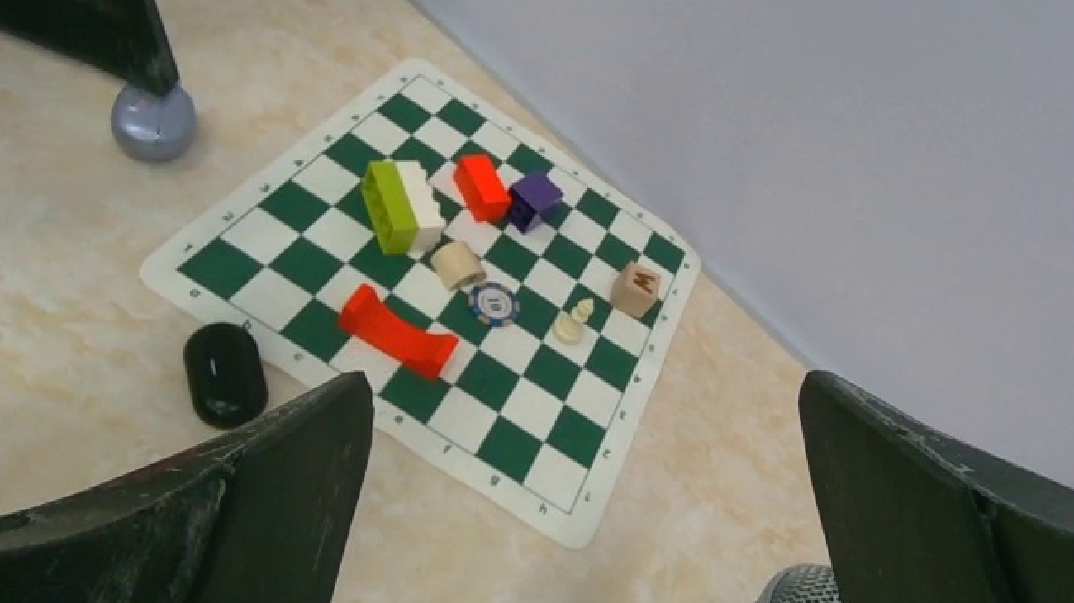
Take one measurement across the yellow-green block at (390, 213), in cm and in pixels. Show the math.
True span ~ 7.1 cm
Edge pixels: (373, 162), (403, 253)
Span in pixels = sqrt((403 - 373)**2 + (253 - 162)**2) = 96 px
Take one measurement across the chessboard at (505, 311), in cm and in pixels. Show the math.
True span ~ 33.4 cm
Edge pixels: (269, 164), (647, 399)
Span in pixels = sqrt((647 - 269)**2 + (399 - 164)**2) = 445 px
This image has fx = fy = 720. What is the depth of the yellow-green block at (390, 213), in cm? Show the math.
Depth = focal length * true span / span in pixels = 720 * 7.1 / 96 = 53.2 cm
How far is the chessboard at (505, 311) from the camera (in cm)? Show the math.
Depth = focal length * true span / span in pixels = 720 * 33.4 / 445 = 54.0 cm
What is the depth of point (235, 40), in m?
0.580
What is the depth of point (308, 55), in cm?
60.8
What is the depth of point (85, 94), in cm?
48.9
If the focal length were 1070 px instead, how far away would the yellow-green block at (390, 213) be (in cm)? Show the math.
Depth = focal length * true span / span in pixels = 1070 * 7.1 / 96 = 79.1 cm
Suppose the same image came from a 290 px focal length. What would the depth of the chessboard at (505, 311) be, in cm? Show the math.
Depth = focal length * true span / span in pixels = 290 * 33.4 / 445 = 21.8 cm
